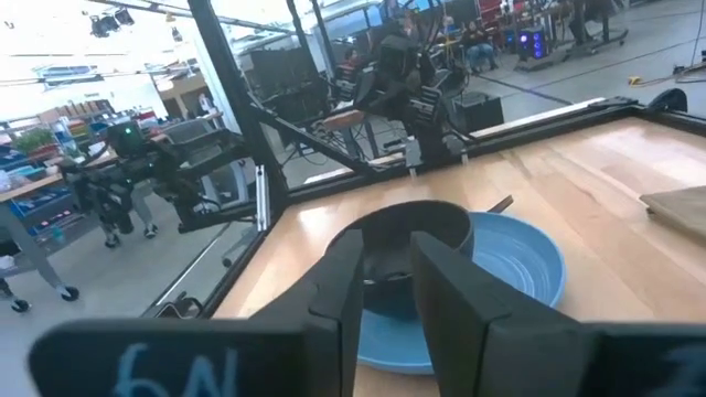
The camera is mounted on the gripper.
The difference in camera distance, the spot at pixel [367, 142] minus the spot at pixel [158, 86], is -2.12 m.
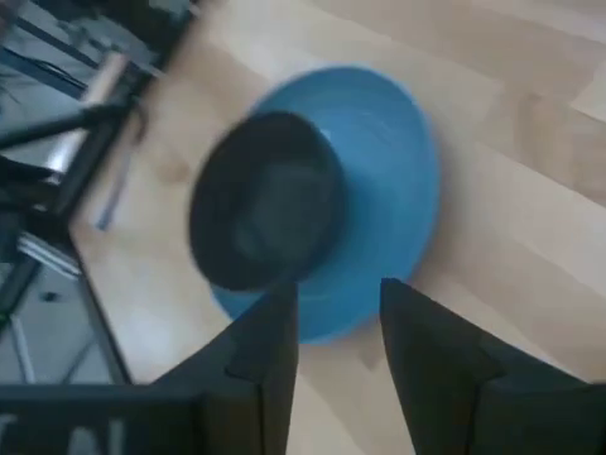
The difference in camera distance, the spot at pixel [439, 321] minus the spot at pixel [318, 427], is -0.26 m.
